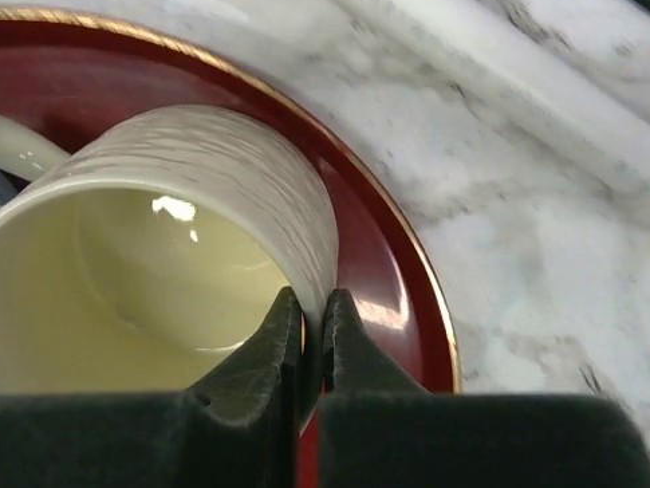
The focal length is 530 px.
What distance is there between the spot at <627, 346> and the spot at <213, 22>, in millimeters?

Approximately 221 millimeters.

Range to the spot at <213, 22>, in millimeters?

The spot at <213, 22> sits about 188 millimeters away.

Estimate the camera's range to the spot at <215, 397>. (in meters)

Roughly 0.076 meters from the viewpoint.

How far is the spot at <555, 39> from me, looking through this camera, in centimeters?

Around 19.0 centimeters.

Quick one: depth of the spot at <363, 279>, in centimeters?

Maybe 21.6 centimeters.

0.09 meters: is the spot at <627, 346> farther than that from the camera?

Yes.

